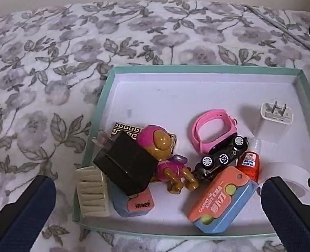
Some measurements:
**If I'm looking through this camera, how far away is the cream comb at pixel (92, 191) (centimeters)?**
Roughly 23.2 centimeters from the viewpoint.

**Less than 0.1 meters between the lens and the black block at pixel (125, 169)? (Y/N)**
N

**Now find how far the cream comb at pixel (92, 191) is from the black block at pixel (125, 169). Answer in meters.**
Close to 0.046 meters.

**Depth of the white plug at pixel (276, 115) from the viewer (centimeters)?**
Estimated at 26.3 centimeters.

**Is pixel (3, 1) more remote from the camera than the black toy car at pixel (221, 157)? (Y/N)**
Y

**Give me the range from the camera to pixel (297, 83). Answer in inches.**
Around 13.0 inches.

